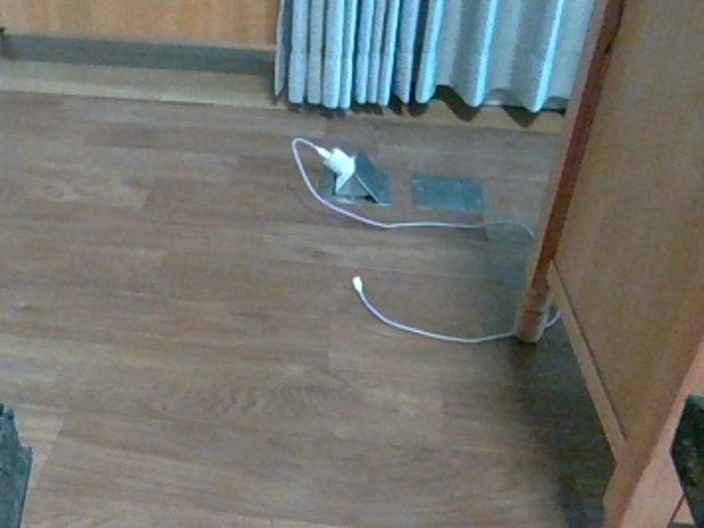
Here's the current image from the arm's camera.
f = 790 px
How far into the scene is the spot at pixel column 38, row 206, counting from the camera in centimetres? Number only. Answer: 122.6
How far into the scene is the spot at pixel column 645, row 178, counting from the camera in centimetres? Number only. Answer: 69.5
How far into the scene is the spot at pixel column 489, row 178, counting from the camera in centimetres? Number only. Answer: 146.0
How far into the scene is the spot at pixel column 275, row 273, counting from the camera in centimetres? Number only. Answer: 113.2
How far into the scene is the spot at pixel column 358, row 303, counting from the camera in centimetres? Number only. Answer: 109.2
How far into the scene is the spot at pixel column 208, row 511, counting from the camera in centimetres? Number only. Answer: 76.6
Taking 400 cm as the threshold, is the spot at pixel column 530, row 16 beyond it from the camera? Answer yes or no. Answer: no
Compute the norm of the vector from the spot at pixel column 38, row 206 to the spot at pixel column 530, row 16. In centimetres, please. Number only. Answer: 104.1
